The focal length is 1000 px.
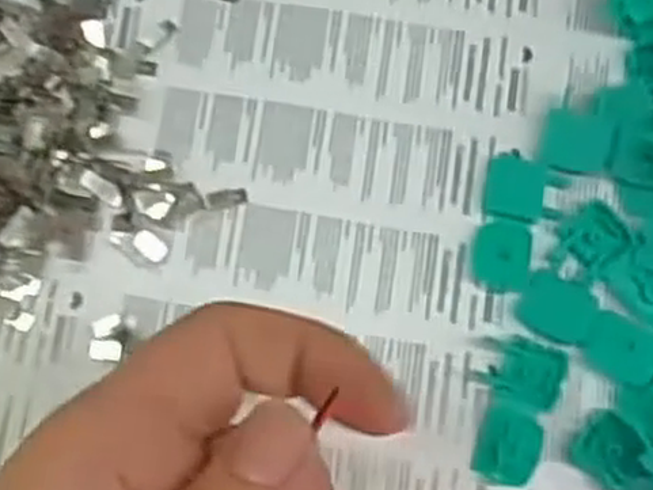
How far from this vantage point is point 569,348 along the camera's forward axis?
31.4 cm

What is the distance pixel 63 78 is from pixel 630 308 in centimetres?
19.1

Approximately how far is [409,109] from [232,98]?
5.8 centimetres

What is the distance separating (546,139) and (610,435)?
9.3cm

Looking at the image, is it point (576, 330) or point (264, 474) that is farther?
point (576, 330)

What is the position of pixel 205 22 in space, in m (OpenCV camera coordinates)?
(-0.040, -0.074, 0.330)

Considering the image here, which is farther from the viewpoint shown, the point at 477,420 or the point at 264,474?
the point at 477,420

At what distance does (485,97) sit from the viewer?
334 mm

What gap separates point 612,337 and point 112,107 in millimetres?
171

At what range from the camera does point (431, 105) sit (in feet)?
1.09

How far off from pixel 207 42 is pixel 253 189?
0.05 metres

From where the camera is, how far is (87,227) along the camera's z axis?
310 mm

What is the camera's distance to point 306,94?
1.074ft

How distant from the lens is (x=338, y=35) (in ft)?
1.09

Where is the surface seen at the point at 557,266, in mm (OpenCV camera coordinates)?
(71, 6, 322)

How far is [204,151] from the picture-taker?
0.32m

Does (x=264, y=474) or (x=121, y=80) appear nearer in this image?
(x=264, y=474)

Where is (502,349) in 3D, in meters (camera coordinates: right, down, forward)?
(0.053, 0.032, 0.316)

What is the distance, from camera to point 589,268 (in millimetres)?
322

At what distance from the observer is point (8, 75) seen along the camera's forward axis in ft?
1.01

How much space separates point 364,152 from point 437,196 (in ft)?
0.09
